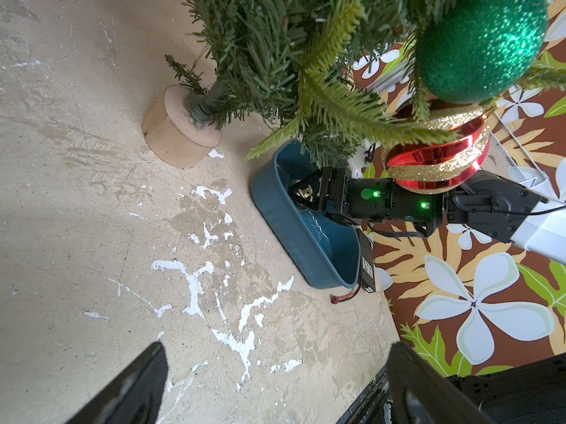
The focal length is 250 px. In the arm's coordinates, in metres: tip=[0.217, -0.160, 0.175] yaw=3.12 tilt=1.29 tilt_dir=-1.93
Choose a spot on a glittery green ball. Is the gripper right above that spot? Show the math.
Glittery green ball: at (478, 51)
Where the gripper would land: (101, 390)
Error right in the picture ≈ 0.027 m
Error up in the picture ≈ 0.124 m
Picture right, in the arm's axes = (cos(yaw), sin(yaw)) = (cos(3.12), sin(3.12)) = (-1.000, 0.022)
Picture up, in the arm's axes = (-sin(yaw), cos(yaw)) = (-0.022, -1.000)
Move = error right × picture right + error up × picture up = 0.027 × (-1.000, 0.022) + 0.124 × (-0.022, -1.000) = (-0.030, -0.123) m
Goal = tip + move = (0.217, -0.160) + (-0.030, -0.123) = (0.187, -0.283) m
Distance to move = √((-0.030)² + (-0.123)²) = 0.127 m
Lined up (within 0.02 m)? 0.127 ≥ 0.02, so no
